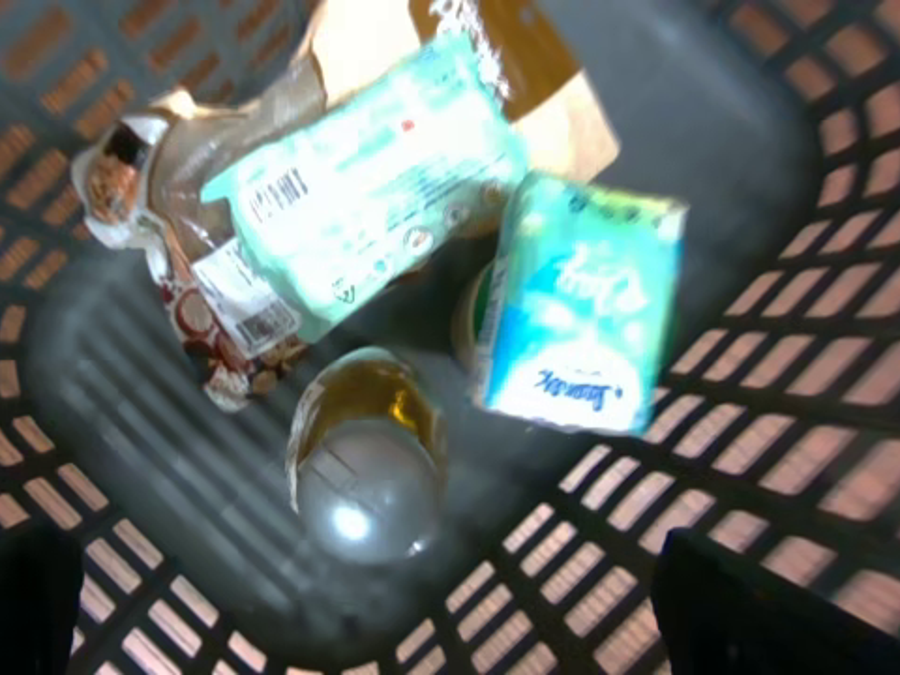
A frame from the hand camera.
<question>If this photo were flipped top-to-bottom, would the green packet at 351,195 appear to the right or left of the mint-green packet at 585,274?</question>
<answer>left</answer>
<question>If the mint-green packet at 585,274 were pushed straight away from the green packet at 351,195, which way would it move from the camera's view, left or right?</question>
<answer>right</answer>
